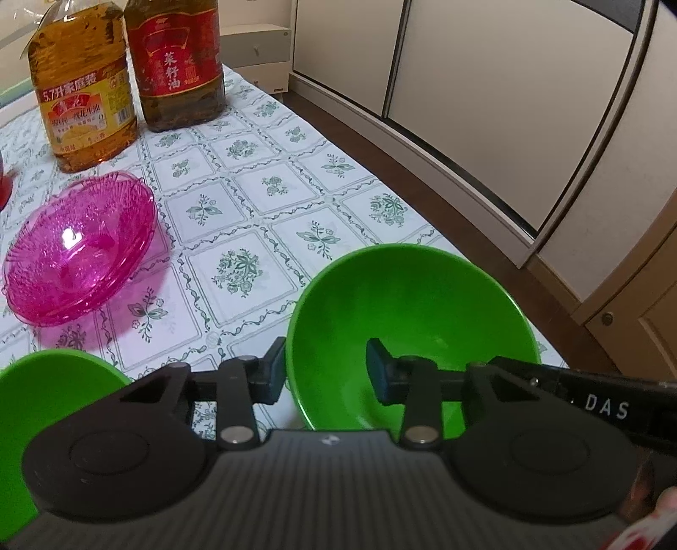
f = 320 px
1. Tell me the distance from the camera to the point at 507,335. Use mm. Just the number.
176
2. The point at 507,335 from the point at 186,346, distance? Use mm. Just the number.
228
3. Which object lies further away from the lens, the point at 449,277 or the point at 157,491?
point at 449,277
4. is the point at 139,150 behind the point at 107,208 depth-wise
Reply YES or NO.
YES
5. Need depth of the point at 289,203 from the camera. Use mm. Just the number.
337
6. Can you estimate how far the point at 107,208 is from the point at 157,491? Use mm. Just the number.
330
